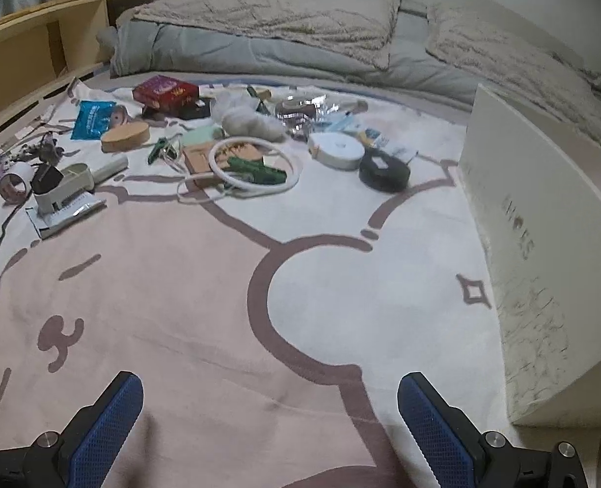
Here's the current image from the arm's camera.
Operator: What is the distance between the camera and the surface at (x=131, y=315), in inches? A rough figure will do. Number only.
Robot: 6
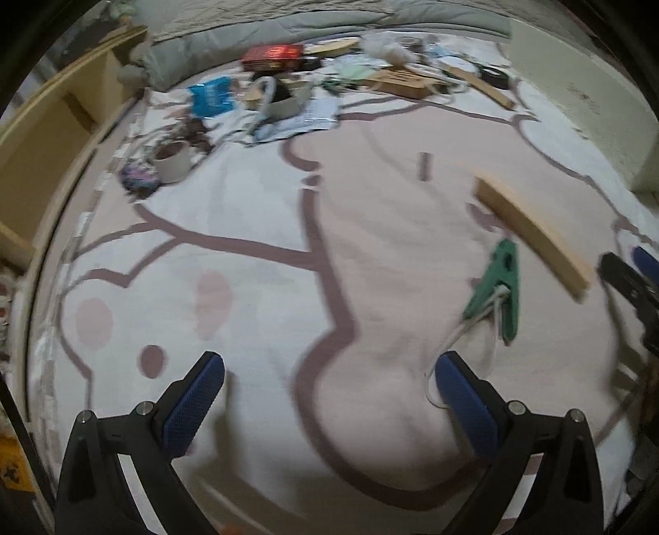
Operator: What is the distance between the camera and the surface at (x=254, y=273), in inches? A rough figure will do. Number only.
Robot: 6
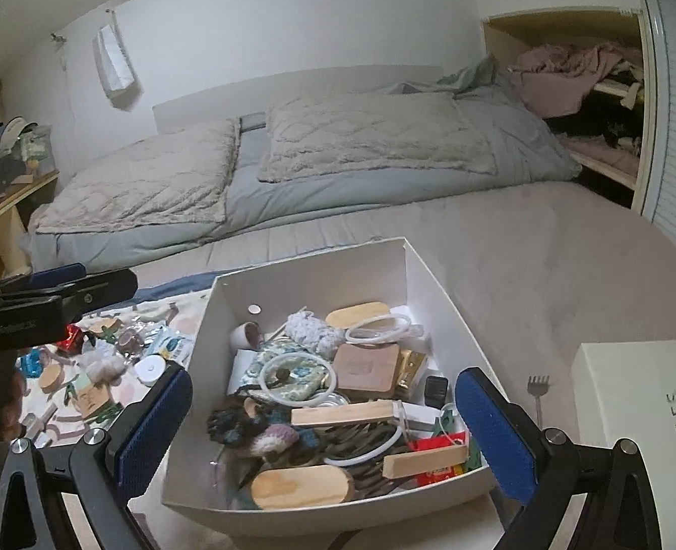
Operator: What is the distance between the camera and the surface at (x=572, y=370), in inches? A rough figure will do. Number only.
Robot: 12
